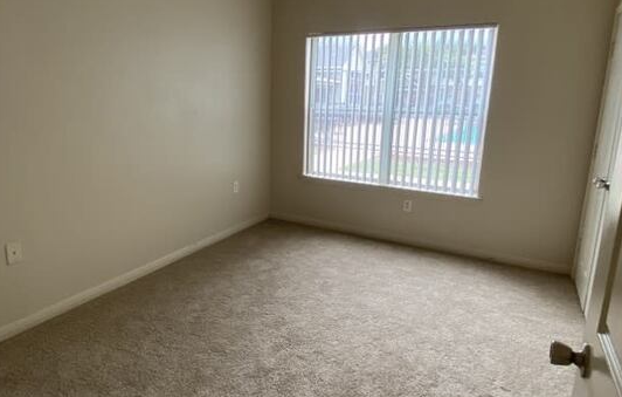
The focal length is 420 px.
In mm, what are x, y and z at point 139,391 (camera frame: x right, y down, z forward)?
(-788, 884, 1909)

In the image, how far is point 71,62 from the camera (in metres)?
2.37

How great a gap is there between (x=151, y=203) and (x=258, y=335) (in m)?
1.38

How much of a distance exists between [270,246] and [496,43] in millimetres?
2500

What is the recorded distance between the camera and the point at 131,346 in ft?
7.35

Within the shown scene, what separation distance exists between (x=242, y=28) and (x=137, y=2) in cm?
119

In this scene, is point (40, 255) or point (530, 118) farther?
point (530, 118)

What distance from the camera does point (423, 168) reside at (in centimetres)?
381

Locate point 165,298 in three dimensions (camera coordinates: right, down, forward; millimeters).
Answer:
(-980, 666, 2777)

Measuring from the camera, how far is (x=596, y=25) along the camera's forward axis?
9.77ft

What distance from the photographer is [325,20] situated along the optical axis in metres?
3.85

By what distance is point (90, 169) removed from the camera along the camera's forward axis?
261 centimetres

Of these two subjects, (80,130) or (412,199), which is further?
(412,199)

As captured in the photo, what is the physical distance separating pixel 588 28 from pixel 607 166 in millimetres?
1057

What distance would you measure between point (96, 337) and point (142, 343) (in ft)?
0.91

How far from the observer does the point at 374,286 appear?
3067mm

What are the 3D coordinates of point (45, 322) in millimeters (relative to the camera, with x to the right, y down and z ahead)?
(-1585, 737, 2437)

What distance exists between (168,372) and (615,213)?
1.95m

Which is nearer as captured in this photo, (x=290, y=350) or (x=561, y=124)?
(x=290, y=350)

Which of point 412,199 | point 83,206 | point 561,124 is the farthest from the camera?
point 412,199

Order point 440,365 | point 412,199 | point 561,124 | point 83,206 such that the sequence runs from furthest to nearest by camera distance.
point 412,199 > point 561,124 > point 83,206 > point 440,365

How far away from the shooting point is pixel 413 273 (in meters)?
3.32

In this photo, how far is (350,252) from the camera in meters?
3.72
